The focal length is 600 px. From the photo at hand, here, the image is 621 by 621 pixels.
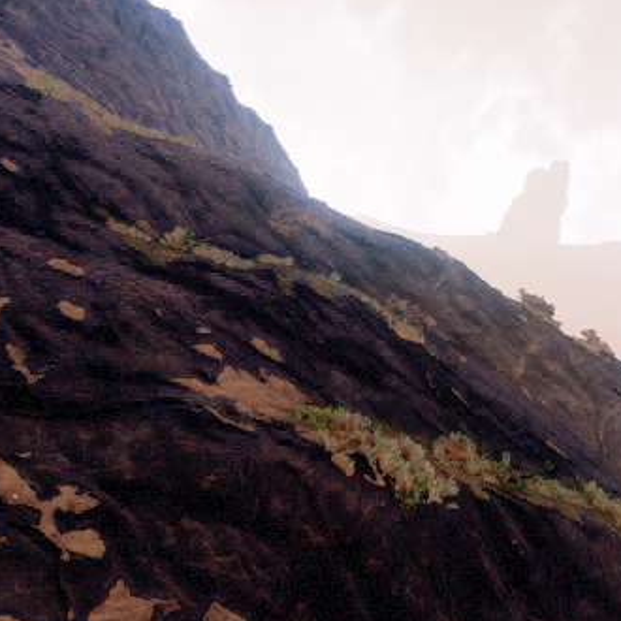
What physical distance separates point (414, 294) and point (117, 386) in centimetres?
975

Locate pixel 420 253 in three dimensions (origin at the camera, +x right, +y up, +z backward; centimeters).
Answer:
(311, 159, -1662)

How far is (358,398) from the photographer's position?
8.86m

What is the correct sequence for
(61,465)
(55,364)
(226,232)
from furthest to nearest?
(226,232), (55,364), (61,465)

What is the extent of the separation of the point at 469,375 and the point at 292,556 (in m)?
7.93

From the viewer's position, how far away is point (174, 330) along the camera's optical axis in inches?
320

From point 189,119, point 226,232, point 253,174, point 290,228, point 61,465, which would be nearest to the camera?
point 61,465

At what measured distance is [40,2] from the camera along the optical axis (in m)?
27.9

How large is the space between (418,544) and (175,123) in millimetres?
26936

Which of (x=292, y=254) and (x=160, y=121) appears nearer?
(x=292, y=254)

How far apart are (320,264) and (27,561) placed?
1026 cm

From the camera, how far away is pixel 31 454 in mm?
5455

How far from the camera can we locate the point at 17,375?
6.43 metres

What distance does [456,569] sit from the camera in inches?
237

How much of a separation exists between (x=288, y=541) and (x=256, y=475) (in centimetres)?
66

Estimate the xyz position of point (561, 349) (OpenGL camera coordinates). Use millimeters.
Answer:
(7366, -1133, -17136)

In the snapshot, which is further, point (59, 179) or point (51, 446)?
point (59, 179)

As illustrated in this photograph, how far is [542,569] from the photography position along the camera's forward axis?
265 inches

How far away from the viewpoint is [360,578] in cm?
531

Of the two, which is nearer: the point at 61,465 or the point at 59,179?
the point at 61,465

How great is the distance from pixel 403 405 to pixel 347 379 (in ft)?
3.34

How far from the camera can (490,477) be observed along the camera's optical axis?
7726 mm

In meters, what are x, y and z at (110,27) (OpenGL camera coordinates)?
(-9.91, 14.15, -30.81)
